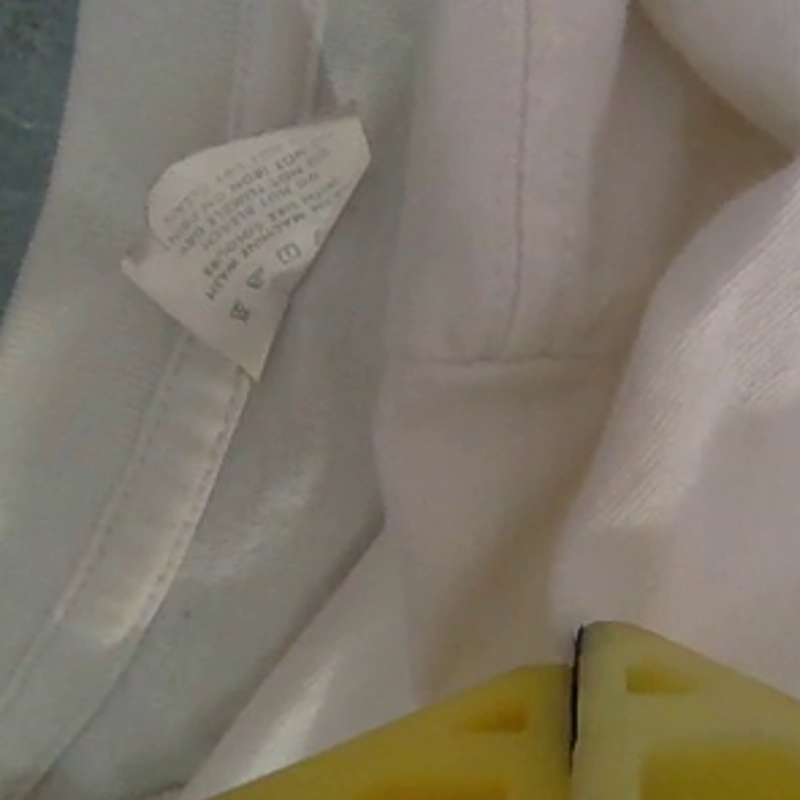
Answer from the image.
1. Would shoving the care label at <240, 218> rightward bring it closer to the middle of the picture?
Yes.
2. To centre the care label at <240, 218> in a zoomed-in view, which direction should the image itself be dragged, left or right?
Right.
